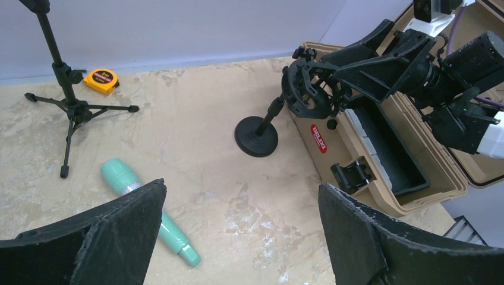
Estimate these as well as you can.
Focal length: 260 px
<question>Does a forward translation of 330 millimeters carry the gripper's fingertips past the point level with the mint-green microphone at pixel x=121, y=178?
A. Yes
B. No</question>
<answer>A</answer>
<question>do the fingertips undershoot the black clip at pixel x=352, y=177 when the gripper goes 300 millimeters forward?
A. No
B. Yes</question>
<answer>A</answer>
<question>Horizontal position check: is the black clip at pixel x=352, y=177 right or left of the mint-green microphone at pixel x=121, y=178 in the image?
A. right
B. left</question>
<answer>A</answer>
